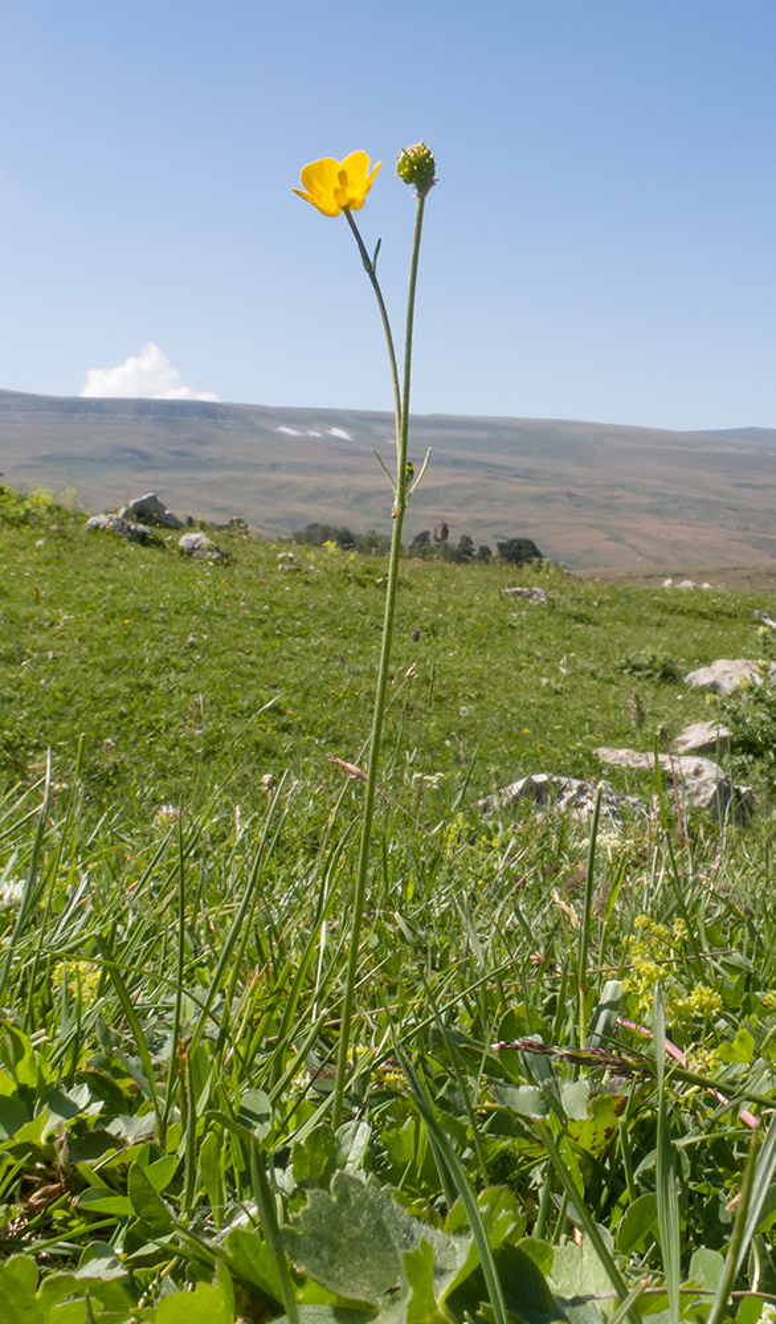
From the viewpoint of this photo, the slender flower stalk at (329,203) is 0.260 metres away.
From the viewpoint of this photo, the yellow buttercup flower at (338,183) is 0.257 metres away.
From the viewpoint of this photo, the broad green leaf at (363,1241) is 0.202 metres away.
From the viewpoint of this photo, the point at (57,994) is 0.345 metres away.
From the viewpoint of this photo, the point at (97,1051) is 0.314 metres away.
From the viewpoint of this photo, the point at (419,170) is 0.239 metres away.
